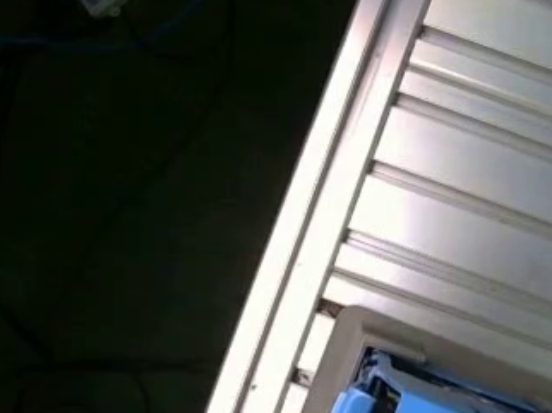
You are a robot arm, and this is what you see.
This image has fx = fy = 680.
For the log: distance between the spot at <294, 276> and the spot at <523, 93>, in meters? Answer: 0.161 meters
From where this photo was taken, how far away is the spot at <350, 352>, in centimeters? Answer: 34.6 centimeters
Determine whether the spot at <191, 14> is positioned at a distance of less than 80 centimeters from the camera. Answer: no
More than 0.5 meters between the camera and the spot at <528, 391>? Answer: no
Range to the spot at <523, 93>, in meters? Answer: 0.359 meters
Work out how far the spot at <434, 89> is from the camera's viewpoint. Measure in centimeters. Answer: 36.7 centimeters
